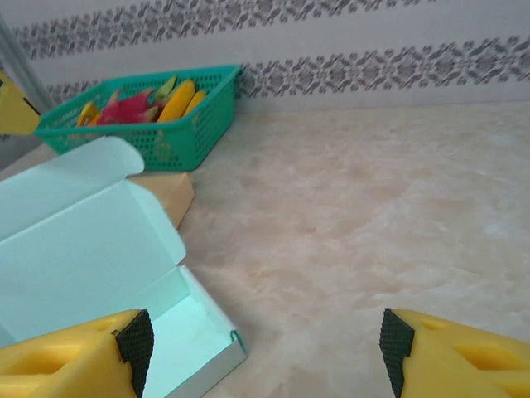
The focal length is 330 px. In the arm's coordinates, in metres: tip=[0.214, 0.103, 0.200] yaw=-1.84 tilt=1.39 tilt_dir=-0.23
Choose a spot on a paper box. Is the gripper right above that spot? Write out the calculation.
Paper box: at (93, 249)
Going straight down, the gripper lands: below the image
Offset right in the image ≈ -0.169 m
Offset up in the image ≈ 0.149 m
Image right, in the arm's axes = (cos(yaw), sin(yaw)) = (cos(-1.84), sin(-1.84)) = (-0.266, -0.964)
Image up, in the arm's axes = (-sin(yaw), cos(yaw)) = (0.964, -0.266)
Move = offset right × image right + offset up × image up = -0.169 × (-0.266, -0.964) + 0.149 × (0.964, -0.266) = (0.189, 0.123) m
Target = tip + move = (0.214, 0.103) + (0.189, 0.123) = (0.403, 0.226) m
Distance to move = √(0.189² + 0.123²) = 0.225 m
Lined up (within 0.02 m)? 0.225 ≥ 0.02, so no
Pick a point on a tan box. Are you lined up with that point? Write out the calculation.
Tan box: at (171, 188)
Going straight down, the gripper lands: below the image
Offset right in the image ≈ -0.154 m
Offset up in the image ≈ 0.315 m
Image right, in the arm's axes = (cos(yaw), sin(yaw)) = (cos(-1.84), sin(-1.84)) = (-0.266, -0.964)
Image up, in the arm's axes = (-sin(yaw), cos(yaw)) = (0.964, -0.266)
Move = offset right × image right + offset up × image up = -0.154 × (-0.266, -0.964) + 0.315 × (0.964, -0.266) = (0.345, 0.065) m
Target = tip + move = (0.214, 0.103) + (0.345, 0.065) = (0.559, 0.168) m
Distance to move = √(0.345² + 0.065²) = 0.351 m
Lined up (within 0.02 m)? 0.351 ≥ 0.02, so no
